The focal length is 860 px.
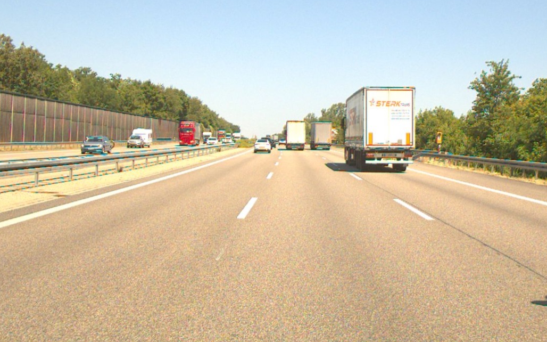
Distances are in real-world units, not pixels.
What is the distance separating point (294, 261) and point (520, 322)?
4126 millimetres

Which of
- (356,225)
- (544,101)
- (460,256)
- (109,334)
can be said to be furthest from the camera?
(544,101)

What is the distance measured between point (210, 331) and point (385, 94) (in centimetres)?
3498

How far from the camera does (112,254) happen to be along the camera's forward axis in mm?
11433

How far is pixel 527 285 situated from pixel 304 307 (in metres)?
2.65

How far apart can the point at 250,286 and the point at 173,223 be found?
670 centimetres

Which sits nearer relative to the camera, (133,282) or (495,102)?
(133,282)

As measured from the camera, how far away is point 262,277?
31.4 ft

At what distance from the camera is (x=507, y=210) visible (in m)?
19.0

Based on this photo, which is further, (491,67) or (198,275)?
(491,67)

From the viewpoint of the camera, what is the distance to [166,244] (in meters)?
12.5

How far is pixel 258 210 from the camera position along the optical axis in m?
18.6

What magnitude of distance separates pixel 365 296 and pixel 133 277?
8.76ft

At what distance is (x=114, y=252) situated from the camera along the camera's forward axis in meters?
11.7

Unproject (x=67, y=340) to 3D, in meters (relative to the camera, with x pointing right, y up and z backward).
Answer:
(-1.55, -1.21, -6.68)

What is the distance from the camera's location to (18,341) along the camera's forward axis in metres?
6.68

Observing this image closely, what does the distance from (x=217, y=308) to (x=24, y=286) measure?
2.33 metres

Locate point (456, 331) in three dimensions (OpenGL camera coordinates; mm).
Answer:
(1465, -1224, -6860)

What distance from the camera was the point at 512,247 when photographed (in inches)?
483

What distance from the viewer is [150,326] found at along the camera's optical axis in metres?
7.08

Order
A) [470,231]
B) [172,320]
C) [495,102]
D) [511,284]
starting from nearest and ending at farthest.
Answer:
1. [172,320]
2. [511,284]
3. [470,231]
4. [495,102]

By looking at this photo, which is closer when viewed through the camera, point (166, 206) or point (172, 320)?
point (172, 320)

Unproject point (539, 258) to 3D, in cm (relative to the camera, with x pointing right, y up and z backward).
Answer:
(352, -110, -1121)
